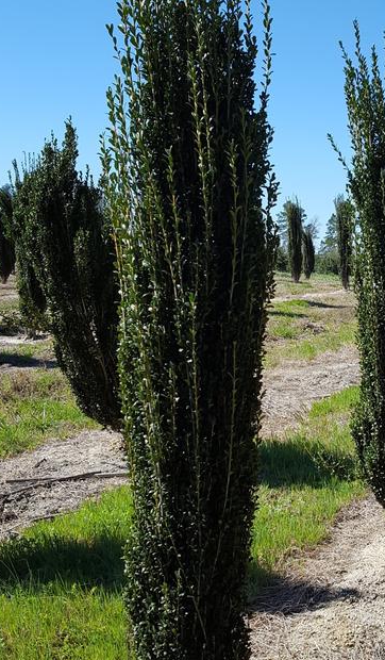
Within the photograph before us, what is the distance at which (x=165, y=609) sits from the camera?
3.30 meters

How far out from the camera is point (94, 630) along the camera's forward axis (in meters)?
4.73

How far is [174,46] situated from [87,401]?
6.17 metres

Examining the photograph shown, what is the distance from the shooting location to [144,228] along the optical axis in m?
3.22

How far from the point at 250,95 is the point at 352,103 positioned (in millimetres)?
2813

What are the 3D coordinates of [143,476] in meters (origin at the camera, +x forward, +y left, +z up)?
(3.36, 0.25, -0.73)

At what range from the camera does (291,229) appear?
3602 cm

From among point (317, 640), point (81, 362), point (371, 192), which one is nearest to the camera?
point (317, 640)

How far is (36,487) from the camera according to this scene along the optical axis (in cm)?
808

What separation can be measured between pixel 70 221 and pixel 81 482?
3.48m

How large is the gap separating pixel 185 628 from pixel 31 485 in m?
5.14

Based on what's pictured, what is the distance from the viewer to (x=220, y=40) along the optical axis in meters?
3.24

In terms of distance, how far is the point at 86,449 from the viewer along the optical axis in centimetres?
976

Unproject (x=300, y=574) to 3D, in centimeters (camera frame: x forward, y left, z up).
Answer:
(574, -93, -209)

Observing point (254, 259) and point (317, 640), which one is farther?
point (317, 640)

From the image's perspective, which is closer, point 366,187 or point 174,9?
point 174,9

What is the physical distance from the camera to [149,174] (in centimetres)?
310

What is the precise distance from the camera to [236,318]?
313 centimetres

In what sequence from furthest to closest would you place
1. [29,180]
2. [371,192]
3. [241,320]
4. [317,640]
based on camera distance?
[29,180] → [371,192] → [317,640] → [241,320]

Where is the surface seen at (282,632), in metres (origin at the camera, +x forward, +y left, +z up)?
(4.87, -0.65, -2.19)

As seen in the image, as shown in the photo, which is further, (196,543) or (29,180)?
(29,180)

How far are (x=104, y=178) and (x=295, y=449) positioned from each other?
6.33 metres

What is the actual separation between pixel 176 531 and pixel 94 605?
6.98ft
